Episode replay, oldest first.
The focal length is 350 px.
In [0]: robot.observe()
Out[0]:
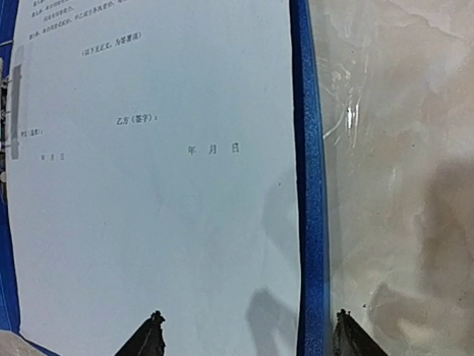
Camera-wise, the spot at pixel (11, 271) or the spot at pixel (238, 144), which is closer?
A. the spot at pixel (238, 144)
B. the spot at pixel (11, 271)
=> A
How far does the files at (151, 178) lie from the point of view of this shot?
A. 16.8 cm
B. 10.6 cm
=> A
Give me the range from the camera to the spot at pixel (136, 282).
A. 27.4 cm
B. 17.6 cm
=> B
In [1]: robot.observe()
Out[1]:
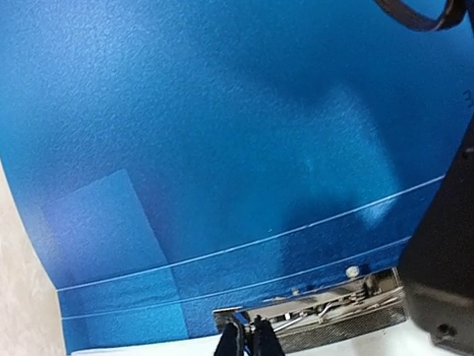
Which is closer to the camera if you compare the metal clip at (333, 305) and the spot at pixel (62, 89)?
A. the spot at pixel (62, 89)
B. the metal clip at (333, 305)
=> B
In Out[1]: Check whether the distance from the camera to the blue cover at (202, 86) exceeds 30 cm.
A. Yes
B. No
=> B
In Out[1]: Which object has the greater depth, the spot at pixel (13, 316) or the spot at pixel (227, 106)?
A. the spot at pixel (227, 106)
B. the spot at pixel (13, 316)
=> B
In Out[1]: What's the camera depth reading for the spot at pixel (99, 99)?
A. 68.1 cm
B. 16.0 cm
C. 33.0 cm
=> B
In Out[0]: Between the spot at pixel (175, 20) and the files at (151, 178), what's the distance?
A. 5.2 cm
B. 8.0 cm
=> B
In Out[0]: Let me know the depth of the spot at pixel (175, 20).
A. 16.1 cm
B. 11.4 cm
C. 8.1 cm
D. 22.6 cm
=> A
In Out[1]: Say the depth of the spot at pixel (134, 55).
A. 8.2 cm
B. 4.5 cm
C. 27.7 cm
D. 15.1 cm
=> D
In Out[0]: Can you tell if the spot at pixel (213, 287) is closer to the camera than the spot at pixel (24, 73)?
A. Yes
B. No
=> A
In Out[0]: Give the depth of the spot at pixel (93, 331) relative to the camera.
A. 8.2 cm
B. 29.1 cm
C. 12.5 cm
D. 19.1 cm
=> D
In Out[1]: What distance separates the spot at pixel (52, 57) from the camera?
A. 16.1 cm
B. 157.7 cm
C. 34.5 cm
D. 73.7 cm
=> A
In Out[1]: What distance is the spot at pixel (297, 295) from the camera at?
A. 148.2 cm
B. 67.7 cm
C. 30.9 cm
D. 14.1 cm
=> D
